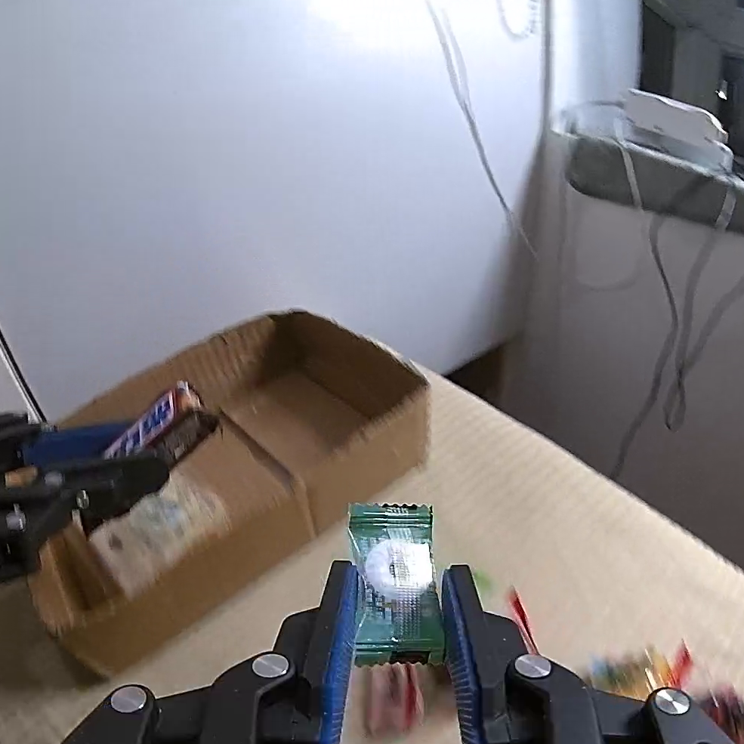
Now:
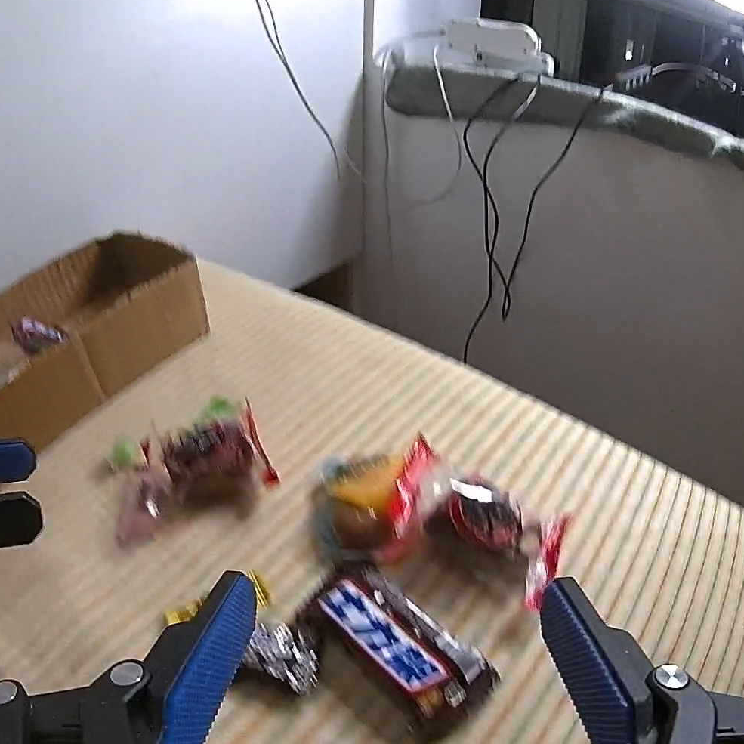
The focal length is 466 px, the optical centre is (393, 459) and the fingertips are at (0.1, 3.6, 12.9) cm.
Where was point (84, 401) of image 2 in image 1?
[293, 542]
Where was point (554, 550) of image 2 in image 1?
out of view
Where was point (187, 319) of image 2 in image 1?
[410, 447]
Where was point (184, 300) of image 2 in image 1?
[413, 428]
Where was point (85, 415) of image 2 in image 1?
[291, 554]
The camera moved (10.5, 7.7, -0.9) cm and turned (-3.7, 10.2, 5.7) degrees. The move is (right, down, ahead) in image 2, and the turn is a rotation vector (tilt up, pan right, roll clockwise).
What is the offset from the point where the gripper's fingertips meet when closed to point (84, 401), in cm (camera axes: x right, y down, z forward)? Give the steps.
Match in image 1: (293, 542)
Lens distortion: too large to triangulate
Depth ~ 25.5 cm
Right of the camera ~ -20.3 cm
Down from the camera ~ -3.8 cm
From the fingertips = (right, down, depth) - fingertips = (-20.3, -3.8, 25.5) - (0.1, 3.6, 12.9) = (-20.4, -7.4, 12.6) cm
Would closing now pinch that exact spot? no
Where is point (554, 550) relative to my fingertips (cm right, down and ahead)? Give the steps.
Match in image 1: out of view, so can't triangulate
Depth ~ 19.4 cm
Right of the camera ~ 7.0 cm
Down from the camera ~ 4.0 cm
From the fingertips = (right, down, depth) - fingertips = (7.0, 4.0, 19.4) - (0.1, 3.6, 12.9) = (6.9, 0.4, 6.5) cm
Would closing now pinch that exact spot? no
